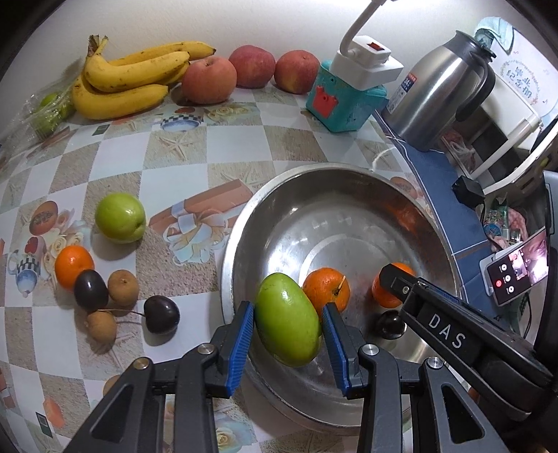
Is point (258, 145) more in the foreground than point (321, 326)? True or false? false
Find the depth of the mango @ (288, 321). 107 mm
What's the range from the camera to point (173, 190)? 187 mm
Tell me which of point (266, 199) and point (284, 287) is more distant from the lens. point (266, 199)
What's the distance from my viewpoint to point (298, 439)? 112 mm
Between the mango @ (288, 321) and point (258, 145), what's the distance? 193 mm
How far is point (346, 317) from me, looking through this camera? 172 mm
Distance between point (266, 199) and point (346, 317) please 119 mm
